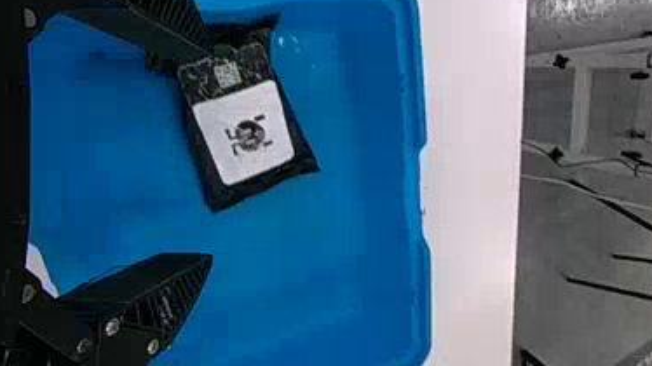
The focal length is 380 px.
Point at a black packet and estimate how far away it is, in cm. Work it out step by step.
Location: (250, 149)
Opposite edges: (186, 126), (285, 97)
Apparent size = sqrt((285 - 186)^2 + (126 - 97)^2) = 103 px
Physical size: about 7.0 cm
Distance = focal length * physical size / apparent size = 380 * 7.0 / 103 = 25.8 cm
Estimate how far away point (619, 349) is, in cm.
234.4
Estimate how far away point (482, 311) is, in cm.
47.2
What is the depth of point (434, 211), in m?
0.399
